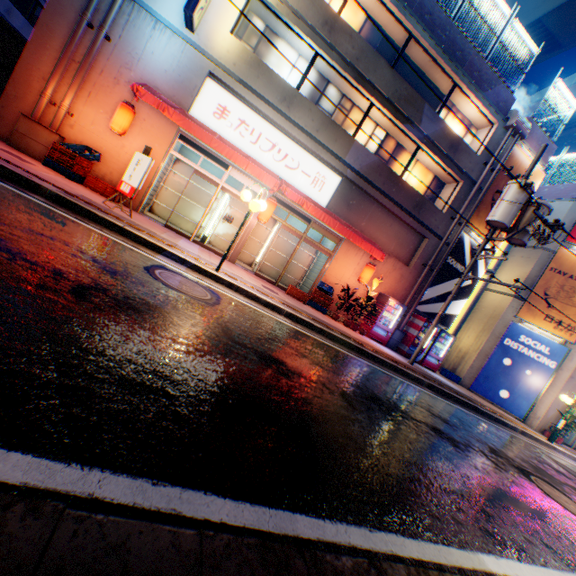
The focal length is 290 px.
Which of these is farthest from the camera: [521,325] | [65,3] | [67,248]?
[521,325]

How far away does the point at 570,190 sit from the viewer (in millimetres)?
15930

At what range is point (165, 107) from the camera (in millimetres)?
8781

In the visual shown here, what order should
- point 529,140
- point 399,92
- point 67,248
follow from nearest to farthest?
1. point 67,248
2. point 399,92
3. point 529,140

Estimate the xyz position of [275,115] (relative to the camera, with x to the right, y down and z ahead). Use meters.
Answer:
(-0.45, -6.33, 10.57)

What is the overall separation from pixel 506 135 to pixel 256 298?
14.2 metres

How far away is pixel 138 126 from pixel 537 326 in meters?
20.3

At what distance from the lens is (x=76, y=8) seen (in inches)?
333

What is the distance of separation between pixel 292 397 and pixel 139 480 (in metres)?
1.96

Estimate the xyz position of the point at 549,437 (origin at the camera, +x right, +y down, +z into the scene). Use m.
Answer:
(11.57, 6.63, 12.74)

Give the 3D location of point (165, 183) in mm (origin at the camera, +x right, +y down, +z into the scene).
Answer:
(-5015, -4281, 11758)

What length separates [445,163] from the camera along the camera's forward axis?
1291cm

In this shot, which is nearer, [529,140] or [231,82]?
[231,82]

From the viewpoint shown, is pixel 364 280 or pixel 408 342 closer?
pixel 364 280

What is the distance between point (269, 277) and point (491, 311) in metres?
13.0

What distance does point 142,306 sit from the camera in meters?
3.25

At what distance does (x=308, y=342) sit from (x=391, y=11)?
43.2 feet

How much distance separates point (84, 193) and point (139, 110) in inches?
150

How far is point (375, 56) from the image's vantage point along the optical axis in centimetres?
1105

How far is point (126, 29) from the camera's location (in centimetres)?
888

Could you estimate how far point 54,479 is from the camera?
1.16m

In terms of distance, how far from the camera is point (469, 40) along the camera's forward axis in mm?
12047

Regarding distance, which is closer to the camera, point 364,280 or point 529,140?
point 364,280
